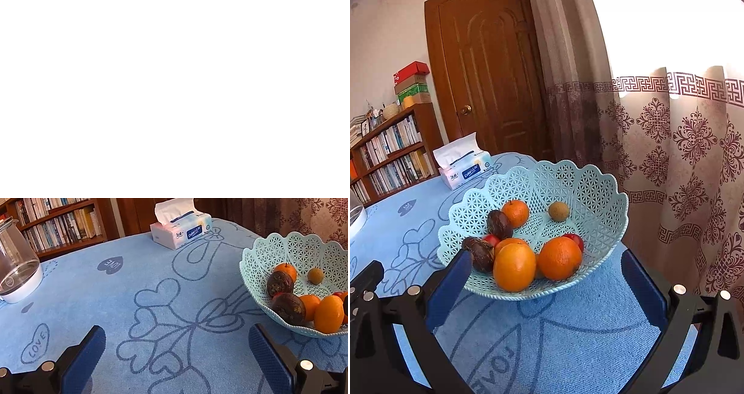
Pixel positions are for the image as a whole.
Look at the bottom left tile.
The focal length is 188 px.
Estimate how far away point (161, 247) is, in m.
0.441
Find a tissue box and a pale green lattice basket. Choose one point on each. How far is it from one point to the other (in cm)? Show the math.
Tissue box: at (181, 229), depth ~ 40.7 cm
Pale green lattice basket: at (331, 255), depth ~ 24.2 cm
Gap across the image ~ 26.7 cm
Depth gap = 40.7 - 24.2 = 16.5 cm
Straight-line distance = sqrt(gap across the image**2 + depth gap**2) = sqrt(26.7**2 + 16.5**2) = 31.4 cm
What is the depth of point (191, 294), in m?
0.283
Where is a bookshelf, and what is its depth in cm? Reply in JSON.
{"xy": [50, 206], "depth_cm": 107.0}
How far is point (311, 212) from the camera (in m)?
0.532
